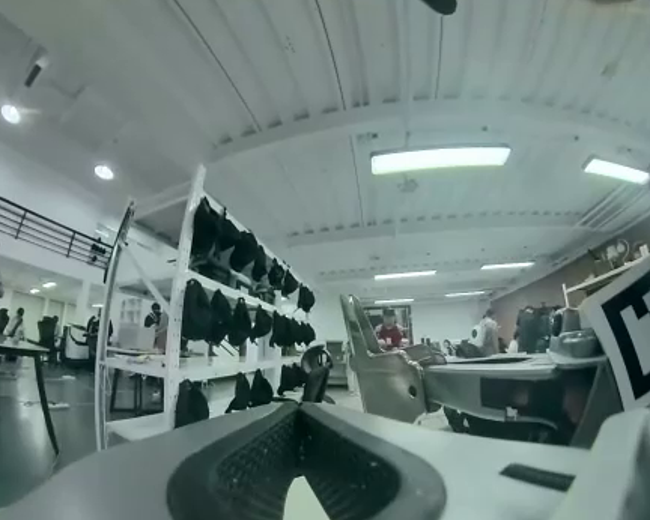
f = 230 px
Which one's nearer, pixel column 443, row 325 or pixel column 214, row 93?
=> Pixel column 214, row 93 sits closer.
Tell me the distance between the camera and pixel column 431, row 130.
=> Pixel column 431, row 130 sits about 1.91 meters away.
If I drew a straight line from pixel column 416, row 105 to pixel column 367, row 229, how long would it be?
=> Close to 2.07 meters.
please estimate depth for pixel column 431, row 136
=> 1.99 meters, roughly.
the depth at pixel column 426, row 98?
=> About 1.64 meters from the camera.
between pixel column 416, row 105 and pixel column 367, row 229 which is further from camera
=> That's pixel column 367, row 229.
